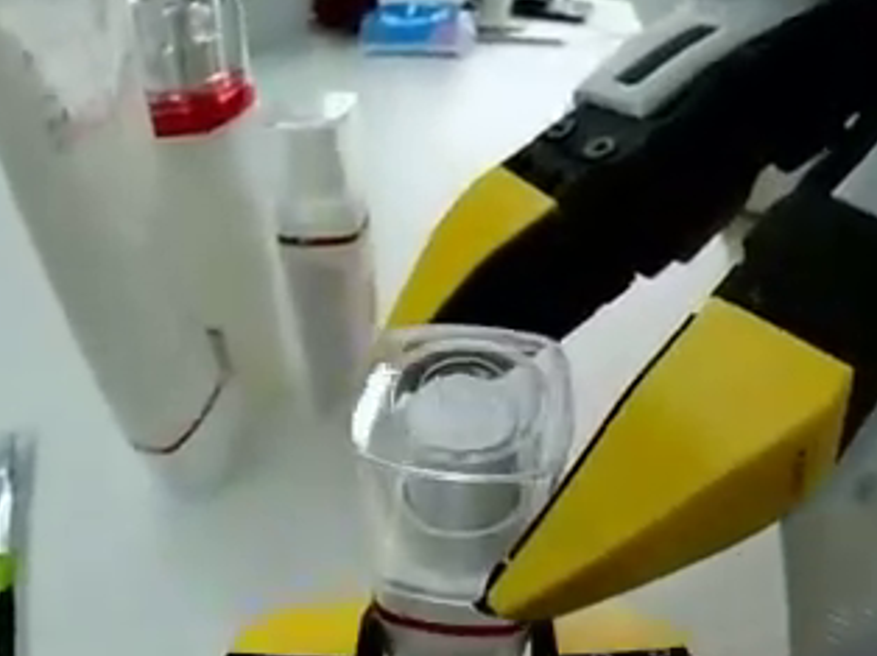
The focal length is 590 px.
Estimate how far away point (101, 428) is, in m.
0.225
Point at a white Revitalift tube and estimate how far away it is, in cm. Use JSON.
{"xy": [40, 15], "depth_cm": 9.5}
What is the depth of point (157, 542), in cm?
18.6
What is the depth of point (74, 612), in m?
0.160
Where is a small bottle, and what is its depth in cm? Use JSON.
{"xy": [319, 216], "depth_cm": 17.4}
